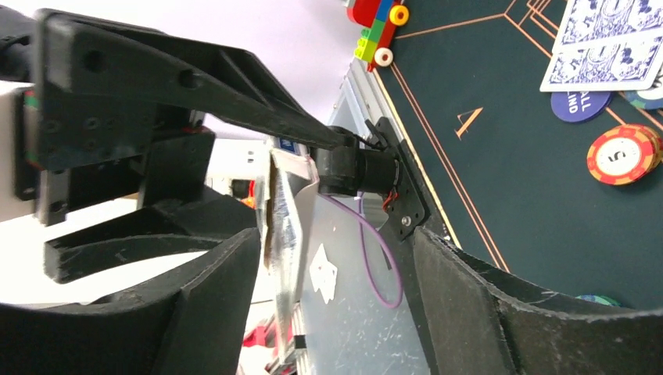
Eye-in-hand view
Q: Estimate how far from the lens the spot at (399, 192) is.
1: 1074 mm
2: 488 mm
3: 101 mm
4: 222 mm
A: 2
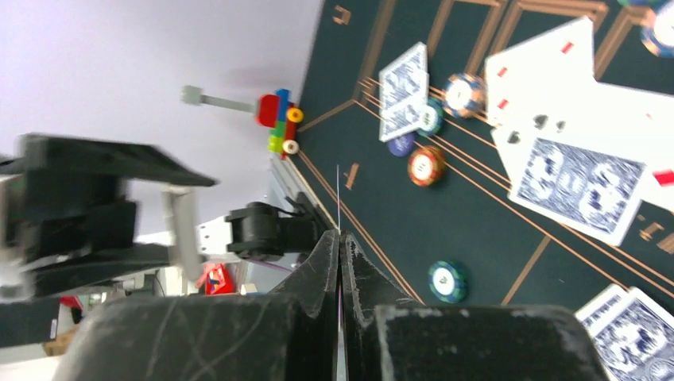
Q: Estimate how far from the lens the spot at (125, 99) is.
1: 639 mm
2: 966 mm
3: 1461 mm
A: 1
